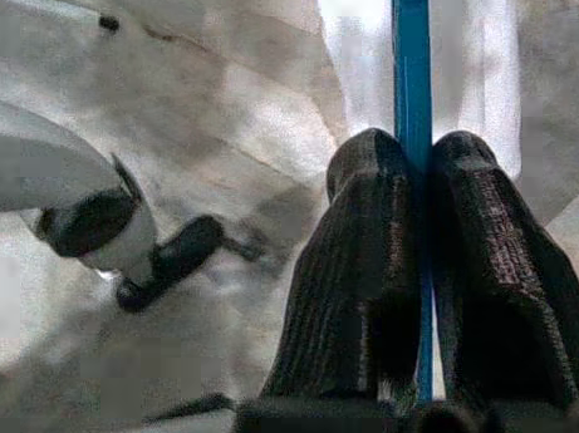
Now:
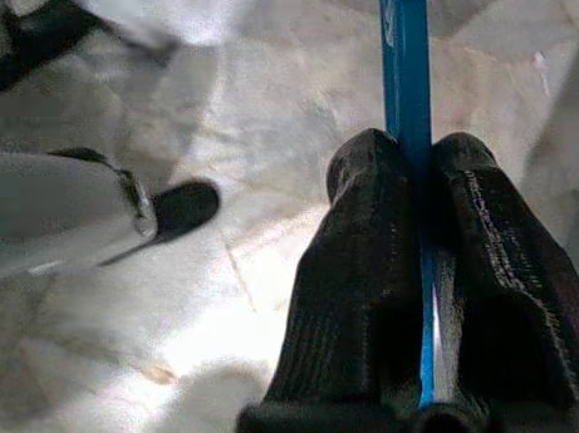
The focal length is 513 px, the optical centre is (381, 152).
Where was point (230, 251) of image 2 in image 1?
out of view
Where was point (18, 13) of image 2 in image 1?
[161, 242]
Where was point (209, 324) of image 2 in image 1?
out of view
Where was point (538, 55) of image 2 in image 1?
out of view
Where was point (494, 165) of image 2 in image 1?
on the gripper
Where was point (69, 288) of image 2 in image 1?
out of view
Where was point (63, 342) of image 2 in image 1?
out of view
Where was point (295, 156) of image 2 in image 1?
hidden
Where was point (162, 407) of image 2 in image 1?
out of view
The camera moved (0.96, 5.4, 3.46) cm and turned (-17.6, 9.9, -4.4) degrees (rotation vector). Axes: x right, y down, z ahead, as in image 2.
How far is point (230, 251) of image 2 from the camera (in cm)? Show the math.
Match in image 1: out of view, so can't triangulate
Depth ≈ 68.4 cm
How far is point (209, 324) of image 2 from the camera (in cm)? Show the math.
Match in image 1: out of view, so can't triangulate
Depth ≈ 67.4 cm
